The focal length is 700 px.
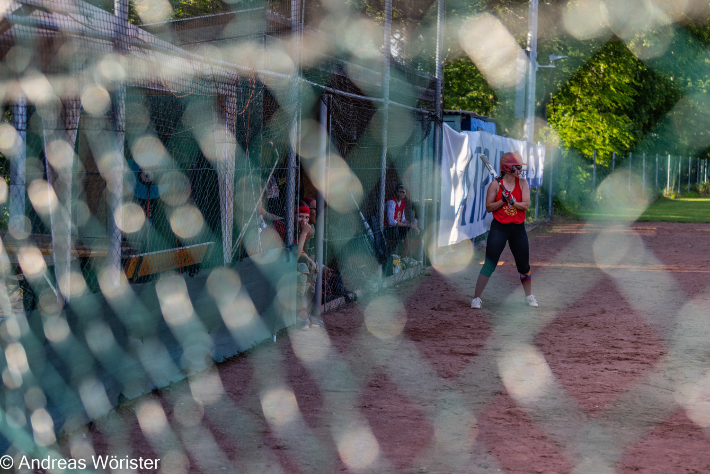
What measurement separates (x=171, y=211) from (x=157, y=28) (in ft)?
12.5

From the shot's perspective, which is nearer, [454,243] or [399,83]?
[399,83]

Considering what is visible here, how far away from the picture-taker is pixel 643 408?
15.8 feet

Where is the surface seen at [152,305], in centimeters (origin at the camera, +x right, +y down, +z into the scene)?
(-147, 50, 507)

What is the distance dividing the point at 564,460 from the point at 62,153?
163 inches

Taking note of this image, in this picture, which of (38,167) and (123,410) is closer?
(123,410)

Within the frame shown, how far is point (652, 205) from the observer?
30297 mm

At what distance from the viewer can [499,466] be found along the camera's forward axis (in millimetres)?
3850

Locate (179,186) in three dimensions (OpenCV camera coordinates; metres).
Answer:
(-1.79, -0.51, 7.07)

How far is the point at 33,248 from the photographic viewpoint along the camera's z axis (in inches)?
218

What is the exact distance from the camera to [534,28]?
20781 millimetres

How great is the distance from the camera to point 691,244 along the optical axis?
50.2 ft

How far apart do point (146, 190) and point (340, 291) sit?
285 centimetres

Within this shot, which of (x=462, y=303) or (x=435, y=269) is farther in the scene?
(x=435, y=269)

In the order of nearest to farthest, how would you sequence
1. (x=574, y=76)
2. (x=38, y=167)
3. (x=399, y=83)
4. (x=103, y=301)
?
(x=103, y=301) < (x=38, y=167) < (x=399, y=83) < (x=574, y=76)

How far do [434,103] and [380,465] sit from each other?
810 cm

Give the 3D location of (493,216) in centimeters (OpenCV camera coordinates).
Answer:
(165, -25, 826)

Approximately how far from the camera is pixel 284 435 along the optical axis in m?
4.29

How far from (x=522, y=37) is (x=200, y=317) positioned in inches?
907

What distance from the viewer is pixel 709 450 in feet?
13.3

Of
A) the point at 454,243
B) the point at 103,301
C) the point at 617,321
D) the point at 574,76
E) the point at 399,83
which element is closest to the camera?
the point at 103,301

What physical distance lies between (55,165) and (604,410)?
4303mm

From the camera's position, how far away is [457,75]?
94.1 feet
